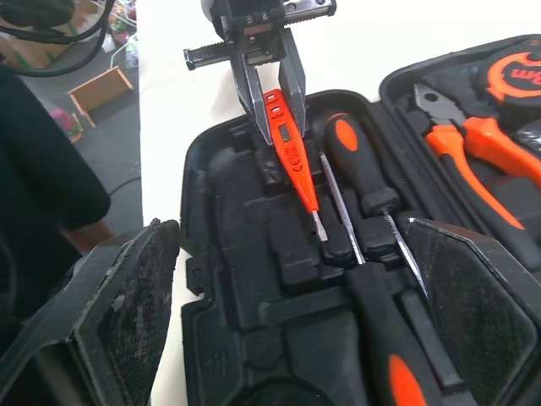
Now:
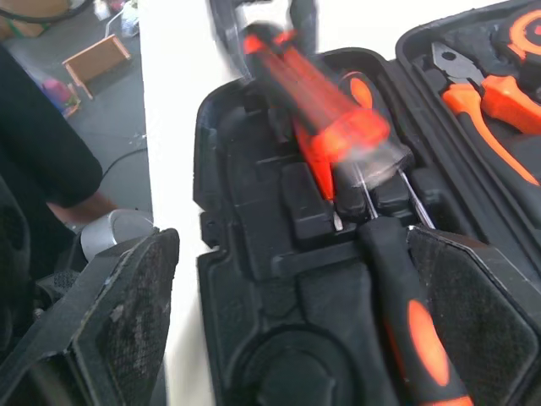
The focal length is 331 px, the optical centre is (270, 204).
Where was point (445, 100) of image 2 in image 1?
[429, 141]
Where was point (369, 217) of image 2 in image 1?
[356, 262]
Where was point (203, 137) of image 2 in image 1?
[191, 180]
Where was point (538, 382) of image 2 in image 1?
on the gripper
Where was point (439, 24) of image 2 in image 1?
[420, 66]
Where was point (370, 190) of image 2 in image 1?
[357, 234]
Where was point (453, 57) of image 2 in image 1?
[435, 98]
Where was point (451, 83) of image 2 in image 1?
[434, 124]
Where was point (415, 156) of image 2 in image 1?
[401, 198]
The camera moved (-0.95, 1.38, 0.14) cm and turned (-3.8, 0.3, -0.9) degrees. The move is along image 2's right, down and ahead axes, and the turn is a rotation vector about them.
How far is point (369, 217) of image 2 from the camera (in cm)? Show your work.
In image 1: (356, 262)
Lens distortion: small
With the camera's turn undone = (356, 262) rotated by (3.8, -0.3, 0.9) degrees = (353, 241)
Parallax in y = 241 - 217 = 24 px
Pixels from centre = 241 - 204 = 37 px
Depth = (focal length · move down - pixels from centre · move ahead) / parallax = (331 · 1.38 - 37 · 0.14) / 24 = (456.78 - 5.18) / 24 = 451.6 / 24 = 18.8 cm
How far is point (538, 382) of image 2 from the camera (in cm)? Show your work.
In image 1: it moves with the camera, so can't triangulate
Depth ≈ 5.5 cm
